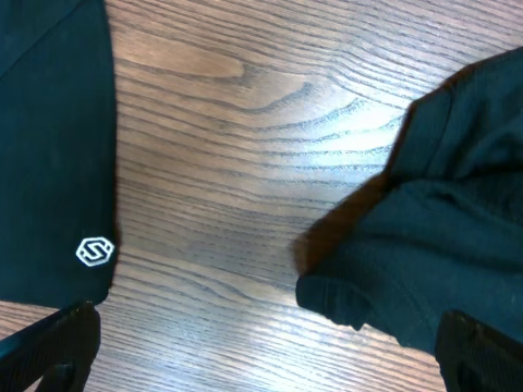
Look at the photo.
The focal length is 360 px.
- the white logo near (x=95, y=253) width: 0.018m
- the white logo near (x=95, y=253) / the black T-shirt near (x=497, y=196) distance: 0.227m
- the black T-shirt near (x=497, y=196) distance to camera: 0.191m
